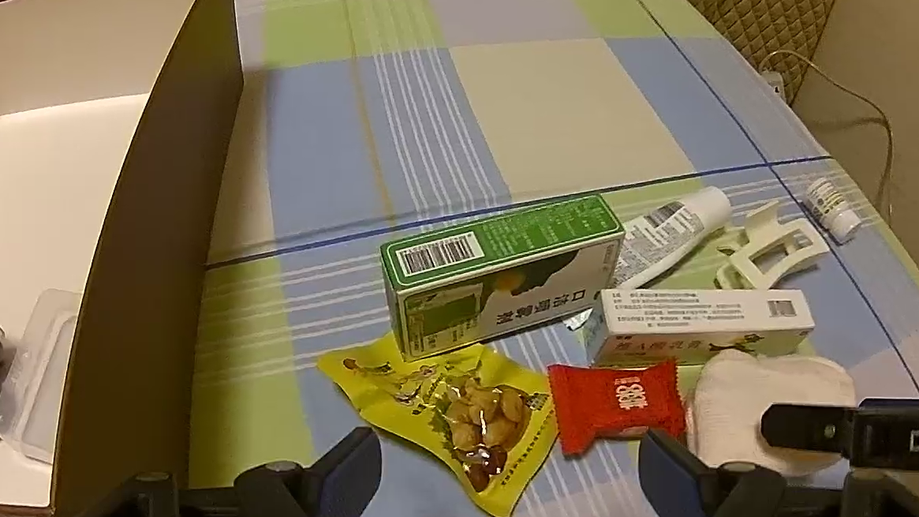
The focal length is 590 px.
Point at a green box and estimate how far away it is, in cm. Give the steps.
Location: (503, 267)
Endpoints: (387, 305), (623, 242)
Apparent size = sqrt((623 - 387)^2 + (305 - 242)^2) = 244 px
Real size: about 11.1 cm
Depth = focal length * real size / apparent size = 590 * 11.1 / 244 = 26.8 cm
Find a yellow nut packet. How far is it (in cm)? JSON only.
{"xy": [456, 417], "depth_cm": 24.9}
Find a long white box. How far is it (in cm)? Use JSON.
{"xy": [700, 319], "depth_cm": 27.5}
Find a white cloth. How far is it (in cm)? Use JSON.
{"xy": [755, 387], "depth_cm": 24.8}
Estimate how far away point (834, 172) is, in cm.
43.3
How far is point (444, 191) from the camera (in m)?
0.345
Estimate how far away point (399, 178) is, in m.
0.345
